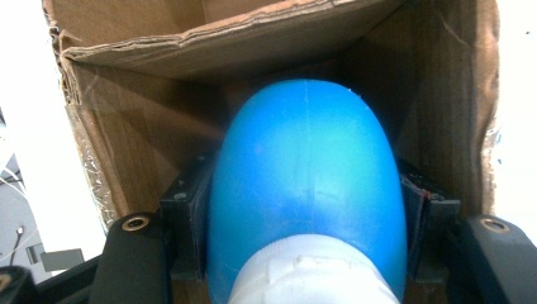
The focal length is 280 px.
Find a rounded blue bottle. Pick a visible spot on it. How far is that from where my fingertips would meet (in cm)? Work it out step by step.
Where the fingertips would meet: at (292, 170), depth ≈ 11.4 cm
Rounded blue bottle: at (307, 177), depth ≈ 6.9 cm
Ahead = object depth − fingertip depth = 6.9 − 11.4 = -4.5 cm
Right of the fingertips ≈ 0.0 cm
Down from the fingertips ≈ -0.1 cm
Distance = √(ahead² + right² + down²) = √((-4.5)² + 0.0² + (-0.1)²) = 4.5 cm
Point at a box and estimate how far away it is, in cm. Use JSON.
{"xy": [166, 61], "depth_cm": 8.7}
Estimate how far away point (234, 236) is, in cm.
7.0
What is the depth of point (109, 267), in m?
0.054
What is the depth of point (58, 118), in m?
0.261
